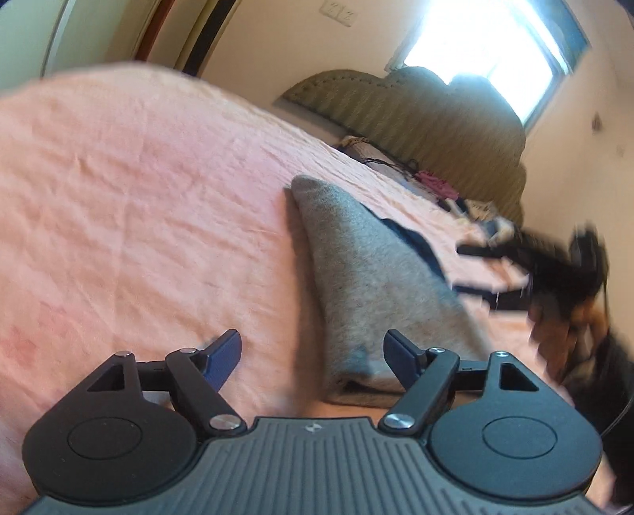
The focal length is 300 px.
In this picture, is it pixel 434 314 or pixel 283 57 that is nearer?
pixel 434 314

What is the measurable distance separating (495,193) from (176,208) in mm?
2127

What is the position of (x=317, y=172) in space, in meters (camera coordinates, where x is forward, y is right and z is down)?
(0.472, 0.007, -0.149)

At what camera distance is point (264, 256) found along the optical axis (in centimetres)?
23.1

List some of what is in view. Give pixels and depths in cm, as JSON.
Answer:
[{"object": "pink bedsheet", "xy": [138, 198], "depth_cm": 19.4}, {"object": "grey knit garment", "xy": [368, 277], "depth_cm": 21.1}]

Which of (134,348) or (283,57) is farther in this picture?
(283,57)

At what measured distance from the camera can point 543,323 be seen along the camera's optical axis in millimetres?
237

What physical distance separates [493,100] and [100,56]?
6.543ft

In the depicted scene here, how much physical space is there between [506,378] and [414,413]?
0.043 metres

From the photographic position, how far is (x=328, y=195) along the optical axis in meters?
0.287

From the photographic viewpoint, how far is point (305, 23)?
3.380ft

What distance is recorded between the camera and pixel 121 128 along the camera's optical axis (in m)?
0.249

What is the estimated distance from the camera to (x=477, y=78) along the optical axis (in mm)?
1248

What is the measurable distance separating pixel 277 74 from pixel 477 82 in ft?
3.665

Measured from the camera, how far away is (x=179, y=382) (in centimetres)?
7.4

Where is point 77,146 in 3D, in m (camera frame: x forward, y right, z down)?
(0.190, -0.213, -0.107)

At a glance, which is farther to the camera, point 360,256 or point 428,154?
point 428,154

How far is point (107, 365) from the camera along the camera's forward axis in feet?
0.256
